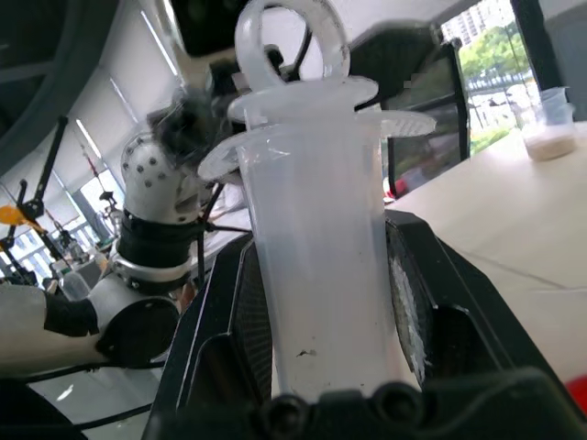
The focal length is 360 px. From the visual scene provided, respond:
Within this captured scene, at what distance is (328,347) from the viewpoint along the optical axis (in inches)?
3.26

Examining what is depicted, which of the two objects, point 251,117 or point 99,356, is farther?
point 99,356

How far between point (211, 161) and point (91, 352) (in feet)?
0.880

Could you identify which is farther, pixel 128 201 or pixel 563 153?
pixel 563 153

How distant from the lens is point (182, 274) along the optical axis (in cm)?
30.1

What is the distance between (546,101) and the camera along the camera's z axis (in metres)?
0.521

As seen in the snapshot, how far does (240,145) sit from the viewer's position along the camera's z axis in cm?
8.1

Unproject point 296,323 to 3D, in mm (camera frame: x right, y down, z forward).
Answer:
(2, 24, 83)

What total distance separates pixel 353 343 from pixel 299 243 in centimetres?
2.7

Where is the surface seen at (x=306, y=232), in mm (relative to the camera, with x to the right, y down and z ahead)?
(4, 3, 78)

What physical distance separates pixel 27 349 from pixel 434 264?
296 millimetres

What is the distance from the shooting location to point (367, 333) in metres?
0.082

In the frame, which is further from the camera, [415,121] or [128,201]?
[128,201]

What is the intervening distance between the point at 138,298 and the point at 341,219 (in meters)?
0.256

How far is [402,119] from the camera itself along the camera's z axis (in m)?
0.081

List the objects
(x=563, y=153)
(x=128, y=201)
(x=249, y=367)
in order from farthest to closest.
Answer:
(x=563, y=153) → (x=128, y=201) → (x=249, y=367)

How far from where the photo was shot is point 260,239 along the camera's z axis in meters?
0.083

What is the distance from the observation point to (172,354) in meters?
0.062

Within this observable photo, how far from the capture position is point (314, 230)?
0.255ft

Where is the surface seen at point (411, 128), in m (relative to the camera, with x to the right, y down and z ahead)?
(0.030, -0.022, 0.088)

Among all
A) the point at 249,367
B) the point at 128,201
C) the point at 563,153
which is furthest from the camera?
the point at 563,153

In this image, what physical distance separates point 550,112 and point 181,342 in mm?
630
